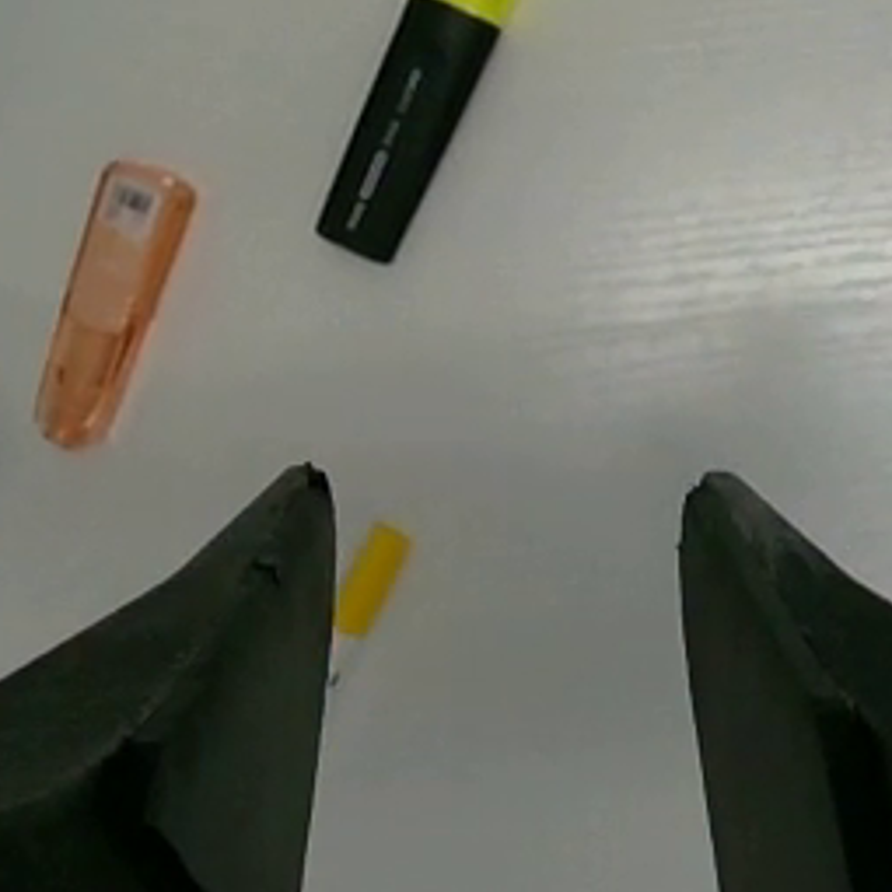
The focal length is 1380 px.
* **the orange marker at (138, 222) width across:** 2.5 cm
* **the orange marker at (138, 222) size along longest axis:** 8.5 cm
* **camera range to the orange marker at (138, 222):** 39.0 cm
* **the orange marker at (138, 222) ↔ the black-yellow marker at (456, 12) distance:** 10.8 cm
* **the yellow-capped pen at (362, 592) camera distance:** 38.5 cm
